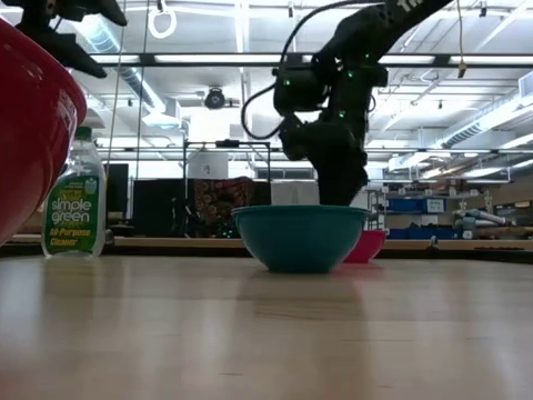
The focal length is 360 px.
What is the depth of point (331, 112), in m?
0.477
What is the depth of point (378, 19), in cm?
46.9
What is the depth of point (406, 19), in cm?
47.3
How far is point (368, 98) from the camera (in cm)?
48.1
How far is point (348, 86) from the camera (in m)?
0.474
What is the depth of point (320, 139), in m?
0.399
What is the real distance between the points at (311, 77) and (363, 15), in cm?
10.2
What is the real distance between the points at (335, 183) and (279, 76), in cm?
18.3
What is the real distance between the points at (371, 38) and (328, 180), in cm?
19.7
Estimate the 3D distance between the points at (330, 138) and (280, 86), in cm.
15.3
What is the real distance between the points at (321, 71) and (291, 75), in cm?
4.3
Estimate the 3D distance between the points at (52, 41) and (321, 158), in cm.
30.7
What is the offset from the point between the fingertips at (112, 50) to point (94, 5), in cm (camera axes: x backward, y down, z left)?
2.8, -2.8, 0.5
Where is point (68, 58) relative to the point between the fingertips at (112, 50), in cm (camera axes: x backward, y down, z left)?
-0.4, 0.6, 4.4
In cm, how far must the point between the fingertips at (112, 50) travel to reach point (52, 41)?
6.5
